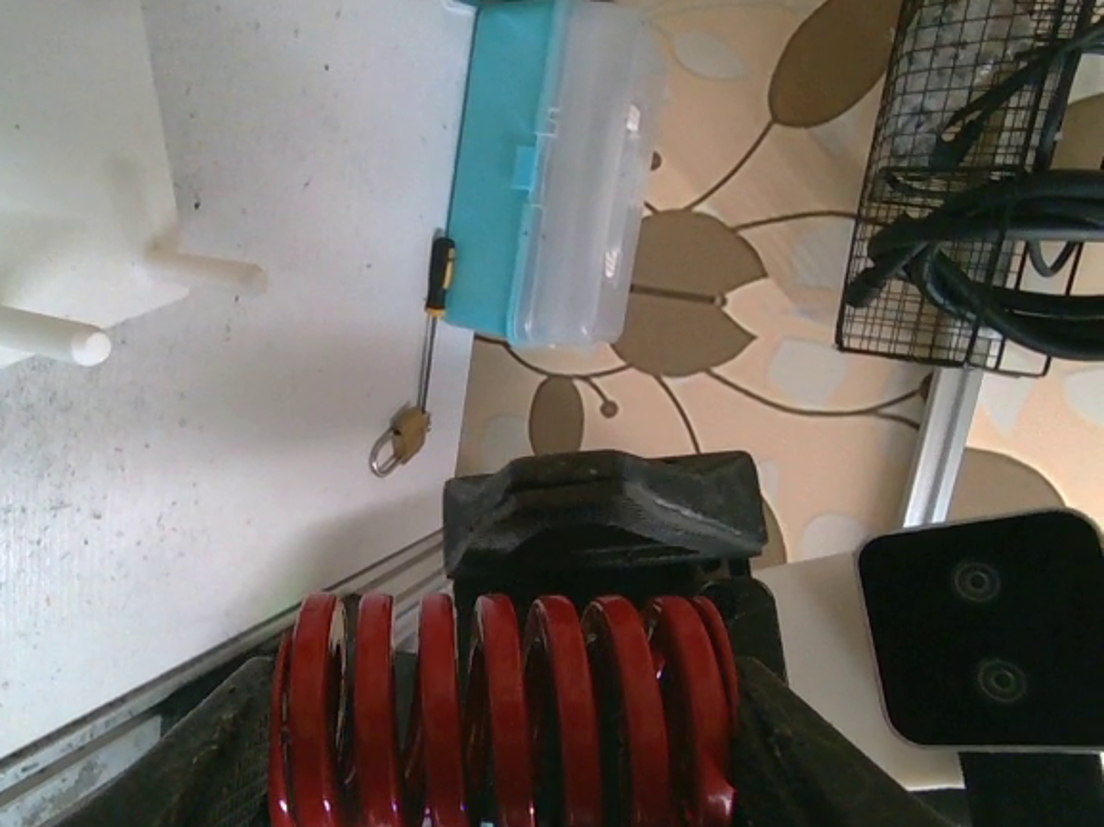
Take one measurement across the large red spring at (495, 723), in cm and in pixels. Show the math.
Physical span ≈ 5.0 cm
Edges: (272, 722), (732, 725)
Span in the image = √((732 − 272)² + (725 − 722)²) = 460 px
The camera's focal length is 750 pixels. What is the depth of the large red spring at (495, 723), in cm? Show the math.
Depth = focal length × physical span ÷ span in the image = 750 × 5.0 ÷ 460 = 8.2 cm
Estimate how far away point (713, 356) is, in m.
0.692
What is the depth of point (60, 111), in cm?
27.8
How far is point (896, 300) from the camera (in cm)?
57.4
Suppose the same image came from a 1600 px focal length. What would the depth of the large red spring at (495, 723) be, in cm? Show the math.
Depth = focal length × physical span ÷ span in the image = 1600 × 5.0 ÷ 460 = 17.4 cm
